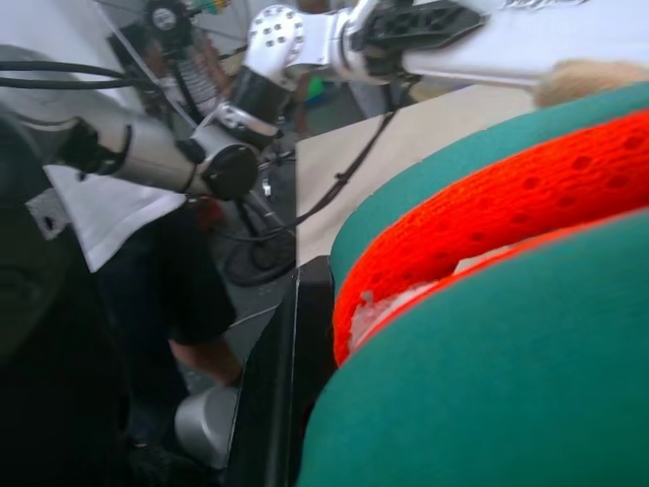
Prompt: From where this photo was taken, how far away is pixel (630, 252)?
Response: Looks like 4.6 centimeters.

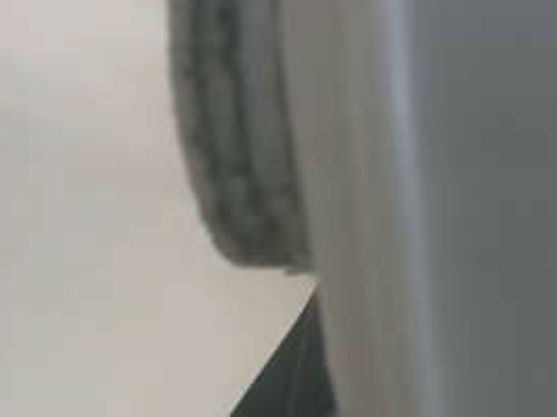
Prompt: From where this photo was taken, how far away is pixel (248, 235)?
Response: Looks like 5.8 centimeters.

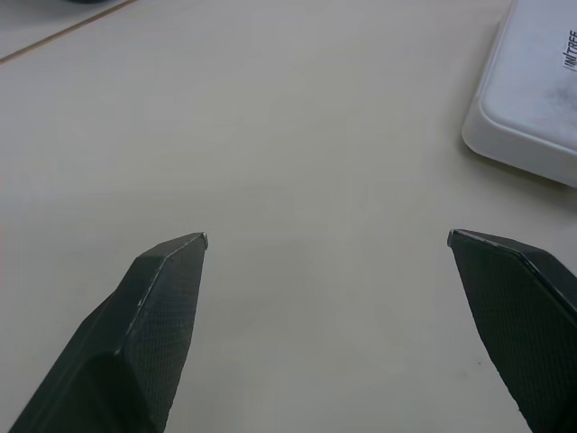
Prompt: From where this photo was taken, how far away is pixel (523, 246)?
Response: Looks like 7.7 centimeters.

